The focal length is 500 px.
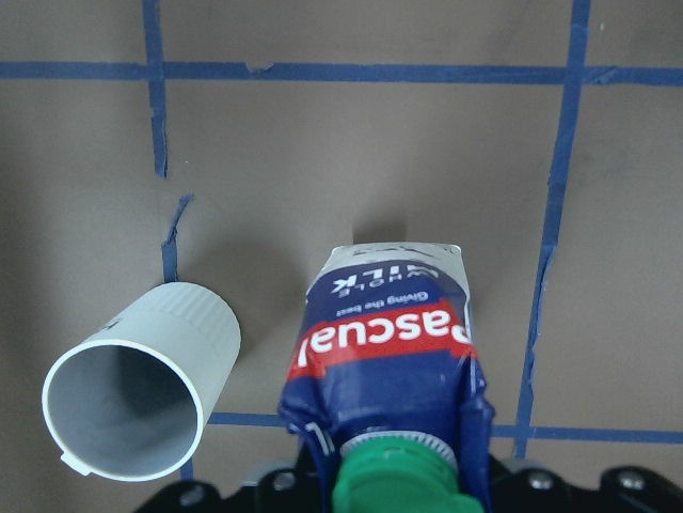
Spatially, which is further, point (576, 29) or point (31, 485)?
point (31, 485)

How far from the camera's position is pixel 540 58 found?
0.925 feet

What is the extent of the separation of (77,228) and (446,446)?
0.289 m

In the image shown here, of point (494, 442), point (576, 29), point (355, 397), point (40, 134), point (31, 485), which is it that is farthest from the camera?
point (31, 485)

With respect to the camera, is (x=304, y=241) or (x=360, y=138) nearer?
(x=360, y=138)

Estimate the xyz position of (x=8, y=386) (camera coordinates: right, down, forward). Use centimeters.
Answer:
(-24.7, 9.6, 36.3)

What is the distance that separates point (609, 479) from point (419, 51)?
24.3 cm

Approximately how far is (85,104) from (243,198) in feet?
0.362

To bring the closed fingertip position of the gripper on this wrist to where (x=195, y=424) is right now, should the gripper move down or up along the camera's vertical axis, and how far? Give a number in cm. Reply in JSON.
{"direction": "down", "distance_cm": 3.6}

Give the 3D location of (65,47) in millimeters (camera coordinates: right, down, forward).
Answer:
(-165, -124, 293)

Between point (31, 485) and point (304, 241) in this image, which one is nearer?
point (304, 241)

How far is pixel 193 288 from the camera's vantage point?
0.324 meters

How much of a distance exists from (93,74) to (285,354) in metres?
0.214

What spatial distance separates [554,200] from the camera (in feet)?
0.998

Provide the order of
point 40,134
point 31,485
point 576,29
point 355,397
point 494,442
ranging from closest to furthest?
1. point 355,397
2. point 576,29
3. point 40,134
4. point 494,442
5. point 31,485

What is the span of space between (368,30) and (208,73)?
0.097 meters

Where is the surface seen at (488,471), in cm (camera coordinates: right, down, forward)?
(3.3, 4.9, 11.3)

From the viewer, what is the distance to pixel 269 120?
0.299 m

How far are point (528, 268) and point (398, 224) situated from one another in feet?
0.290

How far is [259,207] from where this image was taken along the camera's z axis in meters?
0.315

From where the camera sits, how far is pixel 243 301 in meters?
0.335

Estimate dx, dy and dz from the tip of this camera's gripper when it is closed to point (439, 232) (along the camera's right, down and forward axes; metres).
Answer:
(0.048, -0.073, 0.152)

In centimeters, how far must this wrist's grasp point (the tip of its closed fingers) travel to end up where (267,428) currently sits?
22.4

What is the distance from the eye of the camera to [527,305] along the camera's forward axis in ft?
1.064

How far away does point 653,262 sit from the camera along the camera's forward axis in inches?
12.29

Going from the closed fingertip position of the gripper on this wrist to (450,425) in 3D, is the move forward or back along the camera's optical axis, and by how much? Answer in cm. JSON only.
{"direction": "back", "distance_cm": 2.6}

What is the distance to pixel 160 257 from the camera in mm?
328
